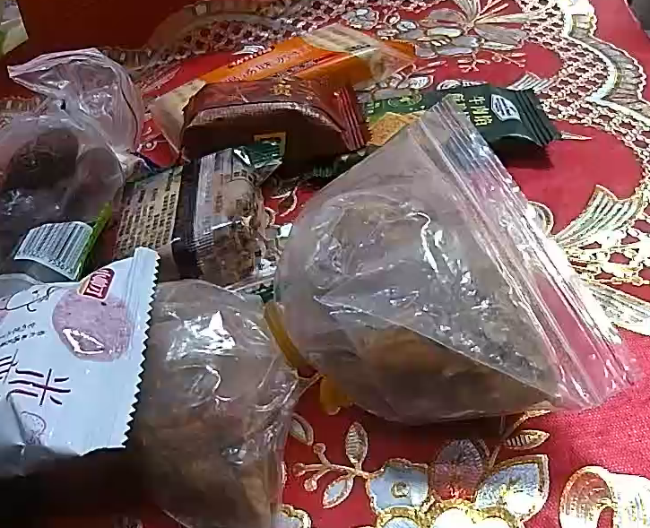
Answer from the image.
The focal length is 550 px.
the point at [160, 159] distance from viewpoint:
10.1 inches.
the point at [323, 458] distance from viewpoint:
5.0 inches.
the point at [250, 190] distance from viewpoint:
7.2 inches.
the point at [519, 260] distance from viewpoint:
4.7 inches.
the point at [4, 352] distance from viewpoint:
4.5 inches.
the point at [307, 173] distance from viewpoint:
8.5 inches.
